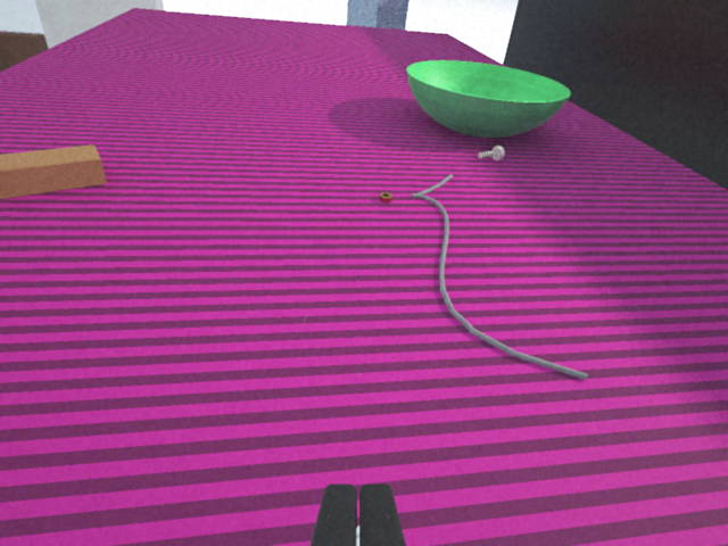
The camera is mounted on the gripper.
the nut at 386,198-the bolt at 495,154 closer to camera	nut
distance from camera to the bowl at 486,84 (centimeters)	62
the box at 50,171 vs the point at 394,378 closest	point at 394,378
